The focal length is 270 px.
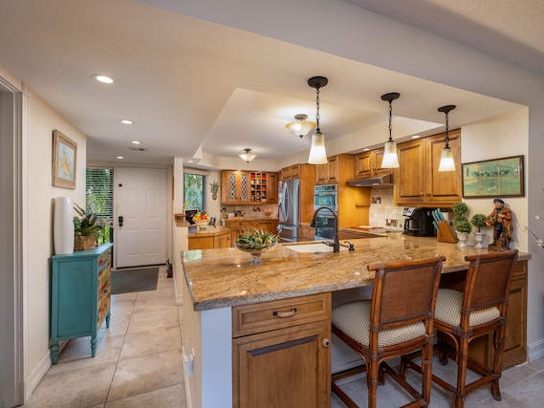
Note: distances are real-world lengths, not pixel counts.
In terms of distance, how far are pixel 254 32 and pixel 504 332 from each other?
226 centimetres

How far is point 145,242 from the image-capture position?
5.58 m

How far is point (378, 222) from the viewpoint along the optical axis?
4.17 m

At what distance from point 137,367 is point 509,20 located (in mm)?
3476

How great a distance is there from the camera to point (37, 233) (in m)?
2.06

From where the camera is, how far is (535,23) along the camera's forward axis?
5.02ft

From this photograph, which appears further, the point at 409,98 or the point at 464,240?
the point at 464,240

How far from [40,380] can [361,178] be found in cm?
399

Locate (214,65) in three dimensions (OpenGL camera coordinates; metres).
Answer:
(-0.31, 0.75, -1.49)

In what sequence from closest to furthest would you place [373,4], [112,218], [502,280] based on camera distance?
1. [373,4]
2. [502,280]
3. [112,218]

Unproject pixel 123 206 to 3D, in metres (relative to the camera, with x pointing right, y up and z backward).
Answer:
(-2.86, -0.06, -5.43)

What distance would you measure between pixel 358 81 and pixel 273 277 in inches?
50.7

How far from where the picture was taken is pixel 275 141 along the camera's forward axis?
4.50 metres

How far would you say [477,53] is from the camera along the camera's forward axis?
180 centimetres

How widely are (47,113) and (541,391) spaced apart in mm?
4149

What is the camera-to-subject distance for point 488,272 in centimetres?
155

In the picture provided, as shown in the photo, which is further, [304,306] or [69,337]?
[69,337]

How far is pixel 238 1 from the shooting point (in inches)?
46.1

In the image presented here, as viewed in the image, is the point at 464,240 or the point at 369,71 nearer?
the point at 369,71

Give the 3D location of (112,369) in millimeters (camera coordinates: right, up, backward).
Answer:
(-1265, -1318, -2230)

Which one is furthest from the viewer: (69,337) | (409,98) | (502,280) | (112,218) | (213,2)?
(112,218)

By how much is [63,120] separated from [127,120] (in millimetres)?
531

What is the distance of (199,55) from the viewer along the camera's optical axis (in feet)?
4.58
